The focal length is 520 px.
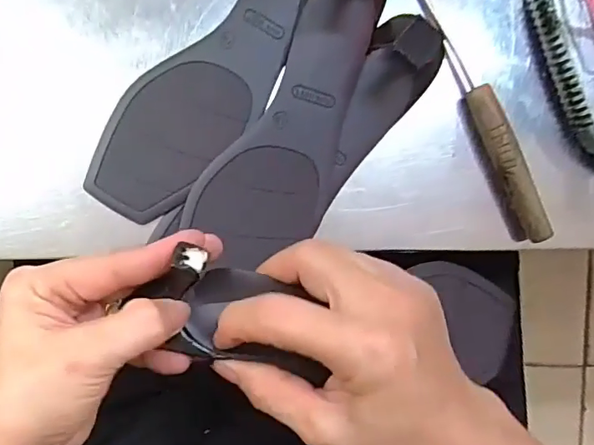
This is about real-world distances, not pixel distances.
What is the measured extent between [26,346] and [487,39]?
0.330m

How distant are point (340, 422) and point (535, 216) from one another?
19.9 centimetres

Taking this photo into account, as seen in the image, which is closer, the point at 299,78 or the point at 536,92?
the point at 299,78

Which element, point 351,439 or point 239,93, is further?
point 239,93

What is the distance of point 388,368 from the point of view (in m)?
0.210

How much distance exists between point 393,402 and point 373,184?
0.570ft

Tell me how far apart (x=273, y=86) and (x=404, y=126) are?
88 millimetres

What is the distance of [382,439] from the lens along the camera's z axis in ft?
0.717

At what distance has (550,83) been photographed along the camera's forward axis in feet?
1.228

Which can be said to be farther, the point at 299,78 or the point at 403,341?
the point at 299,78

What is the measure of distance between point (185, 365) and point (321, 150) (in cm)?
16.6

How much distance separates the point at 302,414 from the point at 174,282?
0.283 feet

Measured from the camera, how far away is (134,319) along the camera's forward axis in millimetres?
213

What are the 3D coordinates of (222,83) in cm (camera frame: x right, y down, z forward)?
(-5.0, -8.5, 33.9)

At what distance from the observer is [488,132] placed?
35.9 cm

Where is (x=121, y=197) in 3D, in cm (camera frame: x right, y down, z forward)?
(-11.7, -1.5, 33.0)

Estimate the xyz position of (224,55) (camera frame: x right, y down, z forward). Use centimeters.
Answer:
(-4.9, -10.1, 34.0)

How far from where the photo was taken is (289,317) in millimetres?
213

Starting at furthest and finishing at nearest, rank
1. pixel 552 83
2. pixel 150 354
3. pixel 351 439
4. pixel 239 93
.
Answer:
1. pixel 552 83
2. pixel 239 93
3. pixel 150 354
4. pixel 351 439

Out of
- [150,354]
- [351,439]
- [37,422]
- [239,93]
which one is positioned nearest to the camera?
[37,422]

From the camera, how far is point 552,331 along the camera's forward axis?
1.274 metres

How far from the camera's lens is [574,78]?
0.365 metres

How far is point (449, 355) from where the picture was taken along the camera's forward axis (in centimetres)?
25.5
